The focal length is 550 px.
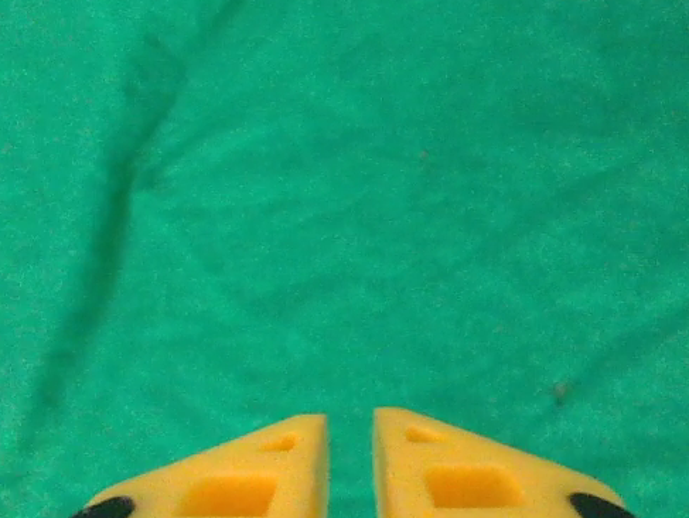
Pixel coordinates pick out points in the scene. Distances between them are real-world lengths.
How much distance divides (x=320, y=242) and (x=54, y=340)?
0.115 metres

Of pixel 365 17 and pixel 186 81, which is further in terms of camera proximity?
pixel 186 81

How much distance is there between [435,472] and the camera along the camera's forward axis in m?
0.072

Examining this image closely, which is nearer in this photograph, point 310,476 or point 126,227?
point 310,476

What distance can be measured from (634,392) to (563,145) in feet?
0.239

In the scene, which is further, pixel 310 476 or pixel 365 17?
pixel 365 17

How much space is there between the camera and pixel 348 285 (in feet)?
0.590

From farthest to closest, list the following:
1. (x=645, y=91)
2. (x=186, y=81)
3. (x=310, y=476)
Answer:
1. (x=186, y=81)
2. (x=645, y=91)
3. (x=310, y=476)

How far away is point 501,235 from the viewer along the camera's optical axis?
16.6cm

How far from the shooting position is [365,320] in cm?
17.8

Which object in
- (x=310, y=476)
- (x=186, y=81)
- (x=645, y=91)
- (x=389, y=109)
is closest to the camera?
(x=310, y=476)

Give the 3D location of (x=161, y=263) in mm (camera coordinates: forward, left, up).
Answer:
(201, 66, -2)

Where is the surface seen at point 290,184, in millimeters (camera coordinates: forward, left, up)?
(186, 18, 25)

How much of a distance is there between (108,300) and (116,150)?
0.057 metres

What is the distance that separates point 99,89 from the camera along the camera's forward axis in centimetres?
21.0

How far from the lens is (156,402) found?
0.201 meters

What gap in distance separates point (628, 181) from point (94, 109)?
19.0cm

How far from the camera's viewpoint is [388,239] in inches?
6.93

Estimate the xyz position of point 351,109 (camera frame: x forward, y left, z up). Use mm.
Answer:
(180, -2, 49)

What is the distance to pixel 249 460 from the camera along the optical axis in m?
0.075

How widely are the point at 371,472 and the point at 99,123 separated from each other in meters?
0.161

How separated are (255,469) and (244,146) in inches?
5.41

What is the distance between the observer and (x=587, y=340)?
0.159 metres
